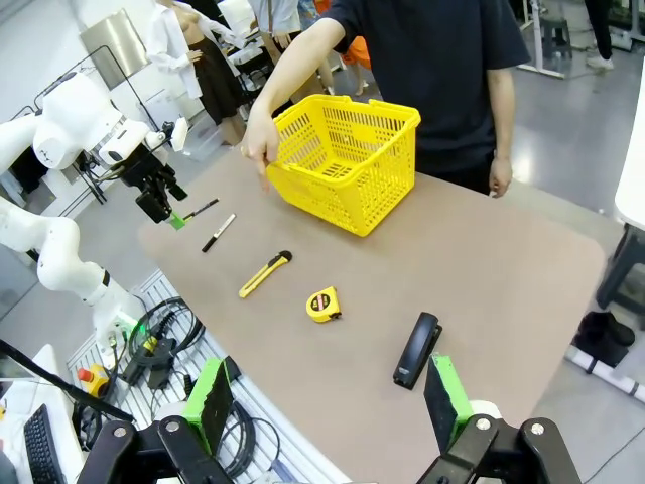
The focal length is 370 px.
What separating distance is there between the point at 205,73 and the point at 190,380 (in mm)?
2050

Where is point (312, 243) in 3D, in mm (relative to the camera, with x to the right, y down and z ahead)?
(-20, -15, 807)

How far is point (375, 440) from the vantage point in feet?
1.621

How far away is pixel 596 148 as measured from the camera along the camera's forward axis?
190.3 centimetres

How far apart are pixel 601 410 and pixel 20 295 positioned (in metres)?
4.901

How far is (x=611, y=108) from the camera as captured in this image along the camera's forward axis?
6.841 feet

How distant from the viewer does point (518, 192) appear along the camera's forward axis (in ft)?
6.233

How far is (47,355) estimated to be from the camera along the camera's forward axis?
39.46 inches

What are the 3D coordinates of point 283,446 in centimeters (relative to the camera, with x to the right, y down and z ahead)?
(-7.8, 39.6, 66.8)

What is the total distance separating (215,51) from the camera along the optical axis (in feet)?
7.113

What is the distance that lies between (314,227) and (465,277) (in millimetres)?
362

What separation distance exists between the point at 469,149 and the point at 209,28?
7.033 feet

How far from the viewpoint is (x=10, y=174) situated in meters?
2.773

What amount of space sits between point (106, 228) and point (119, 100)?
1565 mm

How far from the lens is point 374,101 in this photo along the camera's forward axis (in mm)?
753

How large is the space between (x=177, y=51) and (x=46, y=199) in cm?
266.7

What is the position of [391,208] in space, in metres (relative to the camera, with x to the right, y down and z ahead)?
(0.148, -0.091, 0.772)

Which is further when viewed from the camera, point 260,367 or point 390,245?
point 390,245

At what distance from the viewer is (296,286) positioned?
2.433 feet

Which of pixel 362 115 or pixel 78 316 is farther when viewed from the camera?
pixel 78 316

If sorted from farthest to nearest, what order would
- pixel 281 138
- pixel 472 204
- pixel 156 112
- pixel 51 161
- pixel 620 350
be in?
1. pixel 156 112
2. pixel 620 350
3. pixel 281 138
4. pixel 472 204
5. pixel 51 161

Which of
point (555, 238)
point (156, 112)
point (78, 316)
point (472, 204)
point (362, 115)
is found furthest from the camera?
point (156, 112)

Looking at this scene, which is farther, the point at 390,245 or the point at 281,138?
the point at 281,138
